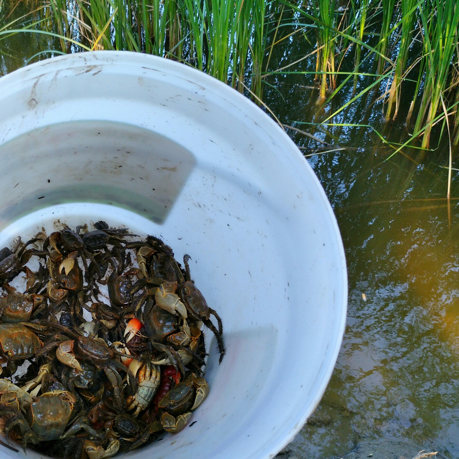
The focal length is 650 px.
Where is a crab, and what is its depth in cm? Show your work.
Position in the image: (181, 403)
Edges: (162, 427), (201, 378)
Span in the image = sqrt((201 - 162)^2 + (427 - 378)^2) = 63 px
Physical span ≈ 4.6 cm
Depth = focal length * physical span / span in the image = 650 * 4.6 / 63 = 47.5 cm
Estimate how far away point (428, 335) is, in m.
0.559
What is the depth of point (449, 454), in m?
0.503
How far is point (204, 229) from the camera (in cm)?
54.6
